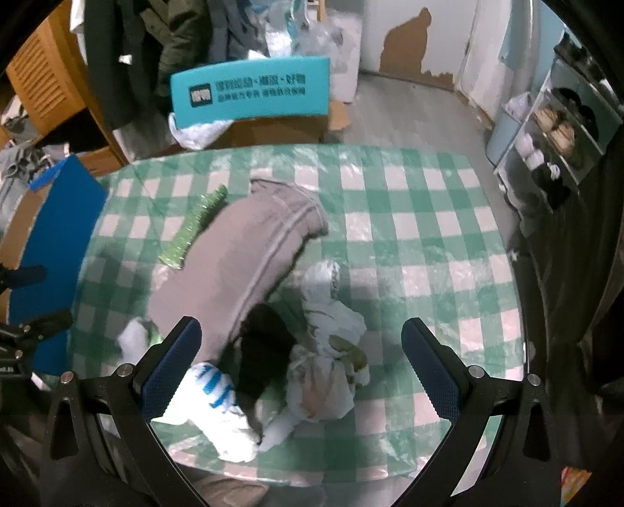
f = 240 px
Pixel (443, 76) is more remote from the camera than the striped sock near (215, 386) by 92.4 centimeters.
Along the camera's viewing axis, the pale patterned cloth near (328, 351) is 18.1 centimeters out.
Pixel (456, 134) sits 92.2 centimeters from the camera.
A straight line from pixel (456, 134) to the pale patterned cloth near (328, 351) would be 125.4 centimeters long.
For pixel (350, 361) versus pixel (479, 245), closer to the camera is pixel (350, 361).
